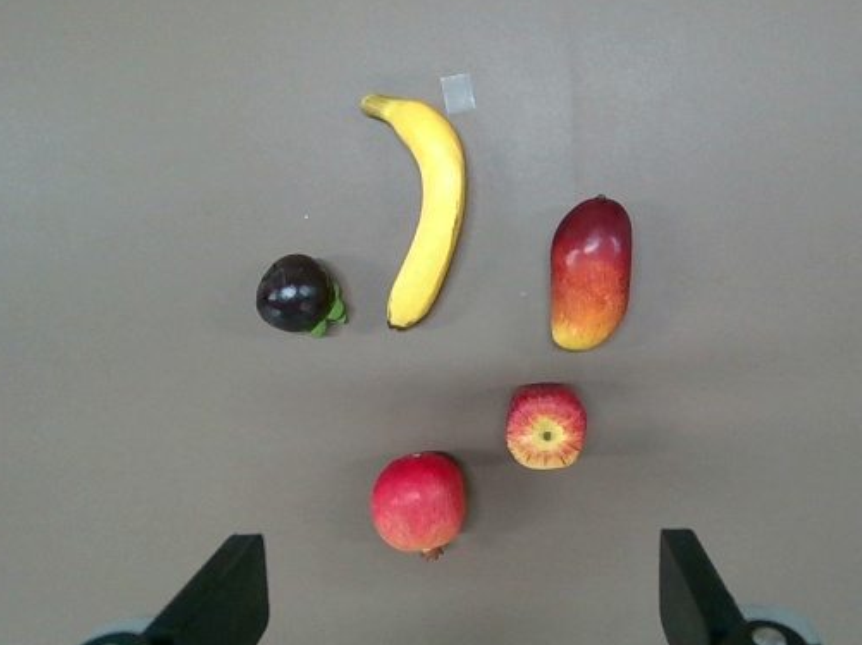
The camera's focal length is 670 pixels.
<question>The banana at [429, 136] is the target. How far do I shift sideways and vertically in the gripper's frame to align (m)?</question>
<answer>Left 0.052 m, then up 0.153 m</answer>
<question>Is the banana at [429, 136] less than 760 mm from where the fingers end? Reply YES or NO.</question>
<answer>YES</answer>
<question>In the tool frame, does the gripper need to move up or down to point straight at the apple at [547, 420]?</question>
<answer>Down</answer>
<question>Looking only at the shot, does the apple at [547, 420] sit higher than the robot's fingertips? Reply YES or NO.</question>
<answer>YES</answer>
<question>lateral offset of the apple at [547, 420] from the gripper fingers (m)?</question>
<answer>Right 0.039 m</answer>
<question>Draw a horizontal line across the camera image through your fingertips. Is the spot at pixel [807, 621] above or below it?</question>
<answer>Below</answer>
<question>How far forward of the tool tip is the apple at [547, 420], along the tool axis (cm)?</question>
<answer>About 34.4 cm</answer>
